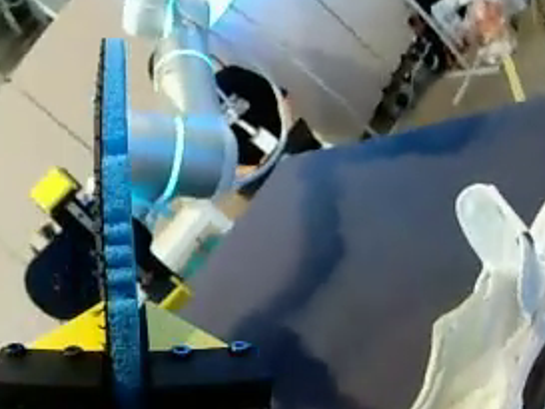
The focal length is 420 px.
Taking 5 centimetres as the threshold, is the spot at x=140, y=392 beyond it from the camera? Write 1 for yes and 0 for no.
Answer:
1
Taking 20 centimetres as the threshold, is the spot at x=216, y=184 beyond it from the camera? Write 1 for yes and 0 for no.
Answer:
1
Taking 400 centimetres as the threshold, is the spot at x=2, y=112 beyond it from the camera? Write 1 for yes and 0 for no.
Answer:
0
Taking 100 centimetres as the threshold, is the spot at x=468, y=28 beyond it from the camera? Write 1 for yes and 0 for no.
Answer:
1
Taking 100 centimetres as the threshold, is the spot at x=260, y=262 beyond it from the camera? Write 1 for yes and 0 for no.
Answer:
0
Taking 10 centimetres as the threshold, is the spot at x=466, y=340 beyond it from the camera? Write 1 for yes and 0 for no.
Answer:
1
